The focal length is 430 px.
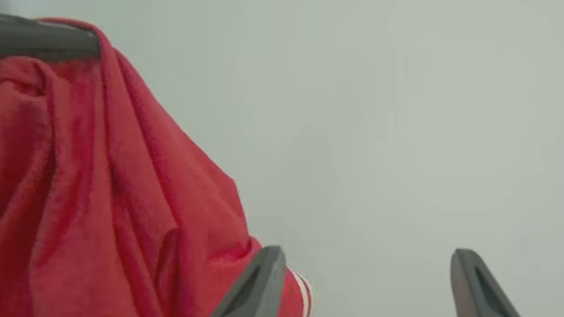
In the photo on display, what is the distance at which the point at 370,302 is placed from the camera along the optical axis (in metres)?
0.621

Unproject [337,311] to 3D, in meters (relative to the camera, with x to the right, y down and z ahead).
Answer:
(0.083, 0.243, 0.651)

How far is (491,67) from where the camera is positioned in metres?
0.523

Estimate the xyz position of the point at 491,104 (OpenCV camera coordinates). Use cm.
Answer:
(26.7, -7.4, 52.5)

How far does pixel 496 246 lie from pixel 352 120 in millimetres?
272

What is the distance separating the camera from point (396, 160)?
23.29 inches

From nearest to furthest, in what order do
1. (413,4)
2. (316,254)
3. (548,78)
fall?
(548,78)
(413,4)
(316,254)

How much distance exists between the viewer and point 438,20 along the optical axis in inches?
21.88

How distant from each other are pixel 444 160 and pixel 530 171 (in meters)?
0.113

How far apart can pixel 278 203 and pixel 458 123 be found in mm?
306

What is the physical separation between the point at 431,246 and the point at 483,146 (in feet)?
0.514

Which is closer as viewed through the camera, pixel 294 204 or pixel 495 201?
pixel 495 201

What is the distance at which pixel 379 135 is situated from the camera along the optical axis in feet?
1.982

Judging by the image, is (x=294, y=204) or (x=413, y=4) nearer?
(x=413, y=4)

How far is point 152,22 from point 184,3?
0.237 feet

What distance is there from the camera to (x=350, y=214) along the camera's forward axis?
63.2 cm

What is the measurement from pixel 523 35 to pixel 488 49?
0.044 metres

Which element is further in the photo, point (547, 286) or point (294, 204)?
point (294, 204)

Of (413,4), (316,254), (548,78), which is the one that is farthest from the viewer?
(316,254)

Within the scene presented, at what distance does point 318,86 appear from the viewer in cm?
64.8

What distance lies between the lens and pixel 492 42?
52.2 centimetres

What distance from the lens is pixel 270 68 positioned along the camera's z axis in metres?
0.687

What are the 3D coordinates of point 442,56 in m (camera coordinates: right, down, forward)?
(0.209, -0.136, 0.555)
